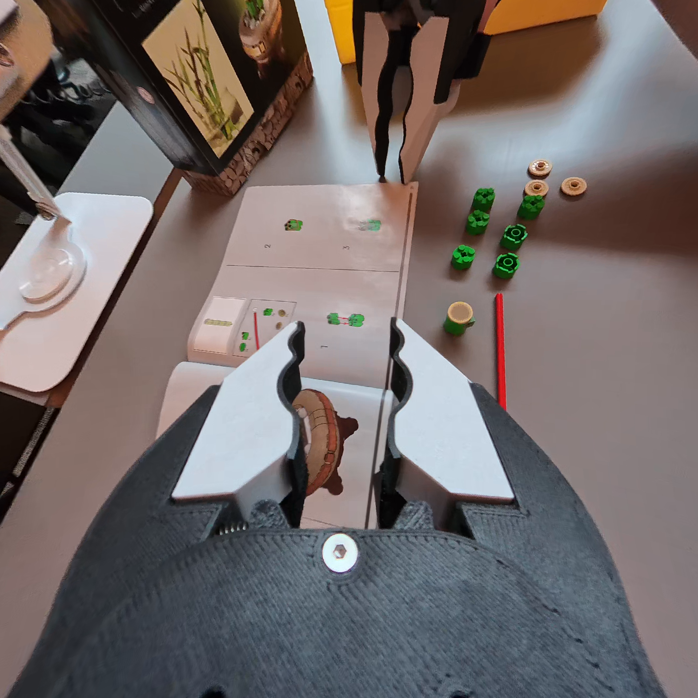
(1) As seen in the photo, which lies farther from the camera: the spot at pixel 410,128 or the spot at pixel 17,341?
Solution: The spot at pixel 17,341.
(2) Give me the depth of the spot at pixel 6,333.
Solution: 30.0 centimeters.
(3) What is the distance between the camera and the spot at pixel 82,446?
Solution: 24.5 centimeters.
